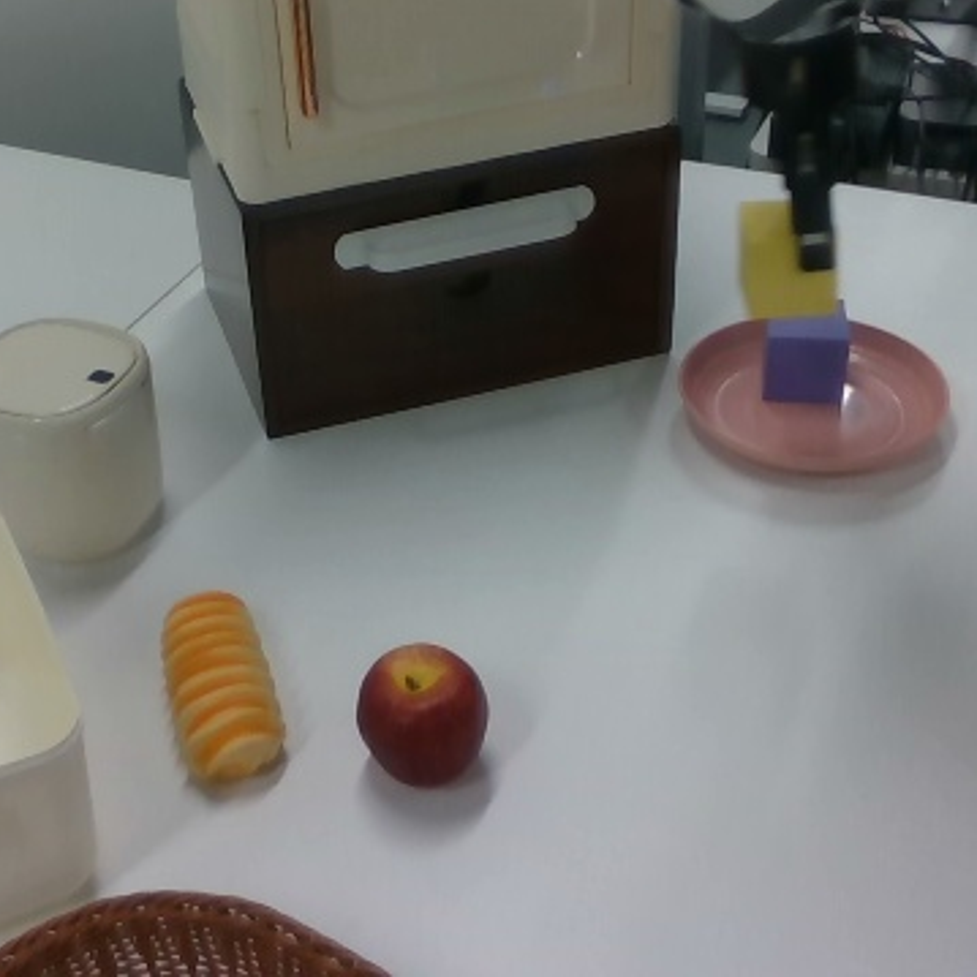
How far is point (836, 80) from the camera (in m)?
1.065
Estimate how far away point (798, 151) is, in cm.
108.8
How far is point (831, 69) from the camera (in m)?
1.060
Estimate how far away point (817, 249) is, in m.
1.130
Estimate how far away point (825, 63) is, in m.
1.057
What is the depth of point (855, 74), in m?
1.076
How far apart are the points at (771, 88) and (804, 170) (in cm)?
5.8
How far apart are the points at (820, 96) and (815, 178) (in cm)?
5.3
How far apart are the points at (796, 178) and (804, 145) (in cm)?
2.5
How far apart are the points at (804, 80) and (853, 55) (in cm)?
3.7
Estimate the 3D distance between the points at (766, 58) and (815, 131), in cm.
5.9
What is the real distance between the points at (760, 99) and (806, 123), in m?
0.034
